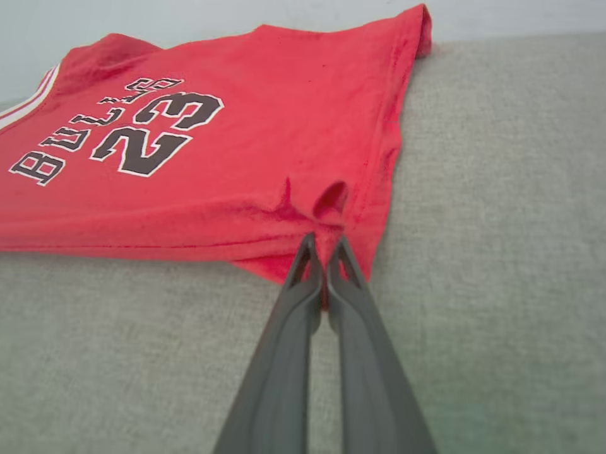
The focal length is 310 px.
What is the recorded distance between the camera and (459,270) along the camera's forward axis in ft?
0.398

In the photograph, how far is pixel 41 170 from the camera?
0.235 m

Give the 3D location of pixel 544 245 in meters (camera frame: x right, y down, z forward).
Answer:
(0.099, 0.008, 0.119)

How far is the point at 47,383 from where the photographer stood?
13.6 centimetres

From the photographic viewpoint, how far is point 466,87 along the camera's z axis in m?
0.188

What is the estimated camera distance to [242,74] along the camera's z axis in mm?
262

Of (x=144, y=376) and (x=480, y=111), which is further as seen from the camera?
(x=480, y=111)

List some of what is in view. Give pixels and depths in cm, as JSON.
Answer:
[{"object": "garment", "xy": [202, 132], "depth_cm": 21.8}]

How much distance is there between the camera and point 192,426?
0.113m

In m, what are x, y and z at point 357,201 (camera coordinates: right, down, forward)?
(0.025, -0.012, 0.142)

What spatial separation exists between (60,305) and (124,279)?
0.035 metres

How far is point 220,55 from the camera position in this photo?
11.60 inches

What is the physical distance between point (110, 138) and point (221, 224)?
0.523 feet

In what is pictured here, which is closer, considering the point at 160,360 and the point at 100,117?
the point at 160,360

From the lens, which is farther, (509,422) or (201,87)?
(201,87)

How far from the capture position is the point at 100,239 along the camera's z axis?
0.553 feet

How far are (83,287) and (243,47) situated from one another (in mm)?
241

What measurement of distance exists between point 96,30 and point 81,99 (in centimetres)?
24.3
